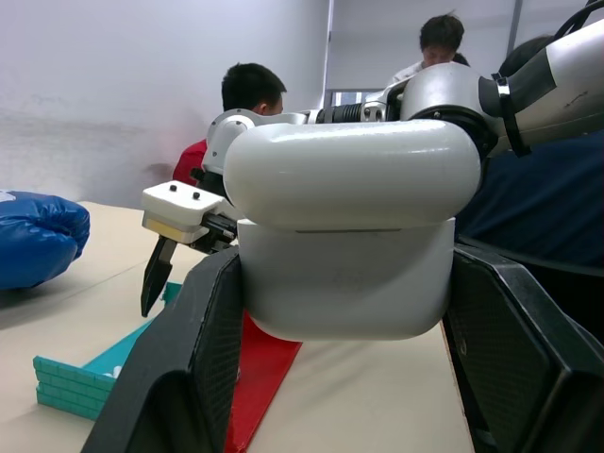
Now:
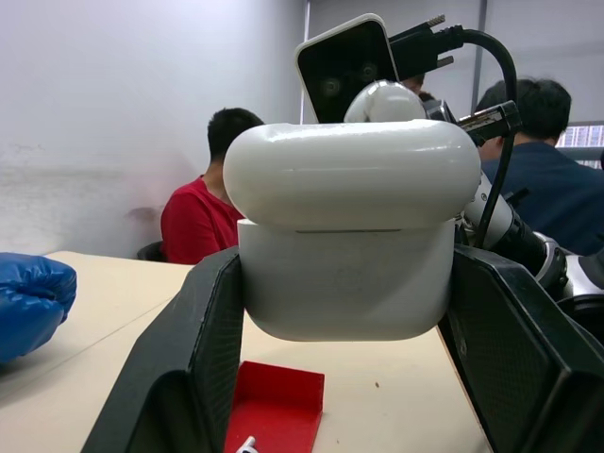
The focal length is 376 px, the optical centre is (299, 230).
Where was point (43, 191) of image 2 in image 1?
[64, 142]
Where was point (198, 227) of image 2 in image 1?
hidden
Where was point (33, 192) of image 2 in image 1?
[54, 143]
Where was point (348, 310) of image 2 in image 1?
moved
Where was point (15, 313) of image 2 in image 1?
[32, 243]
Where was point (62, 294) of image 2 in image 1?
[77, 232]
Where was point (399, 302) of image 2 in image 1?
moved
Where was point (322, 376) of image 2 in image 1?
hidden
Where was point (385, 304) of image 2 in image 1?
moved
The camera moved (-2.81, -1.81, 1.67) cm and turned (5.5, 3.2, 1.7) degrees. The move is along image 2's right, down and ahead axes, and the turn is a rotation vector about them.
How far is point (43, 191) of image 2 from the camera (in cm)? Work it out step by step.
Match in image 1: (64, 142)
Lens distortion: small
Without the rotation = (64, 142) rotated by (-5.5, -3.2, -1.7) degrees = (36, 184)
Parallax in x = 36 - 43 = -7 px, too small to triangulate
Depth ≈ 86.0 cm
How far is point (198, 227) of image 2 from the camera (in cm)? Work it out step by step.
Match in image 1: hidden, so can't triangulate
Depth ≈ 106.0 cm
